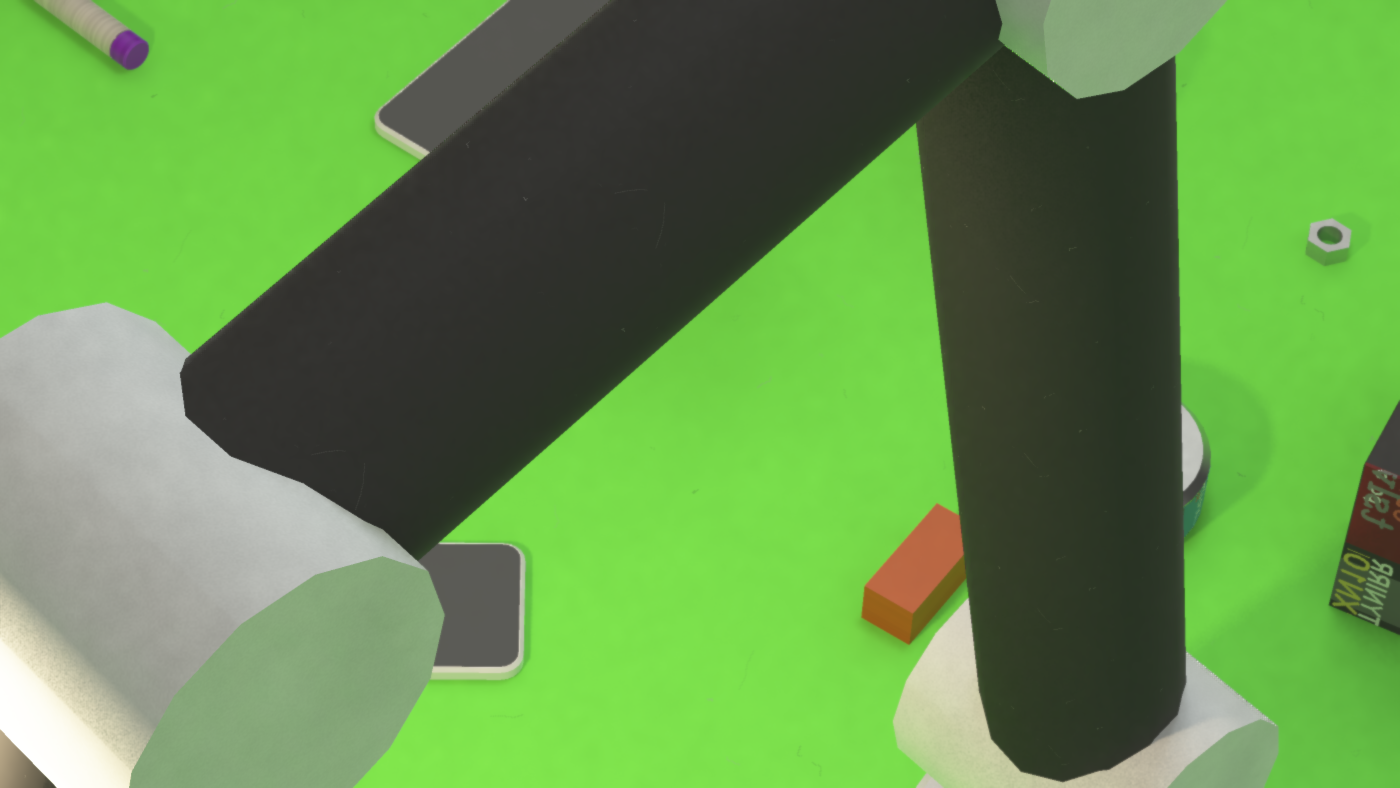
The range from the camera to the nut near 1328,234 is 1.8 m.
The range from the camera to the block near 917,577 is 1.7 m.
The range from the camera to pixel 495,585 is 1.7 m.
The range from the camera to pixel 61,14 is 1.9 m.
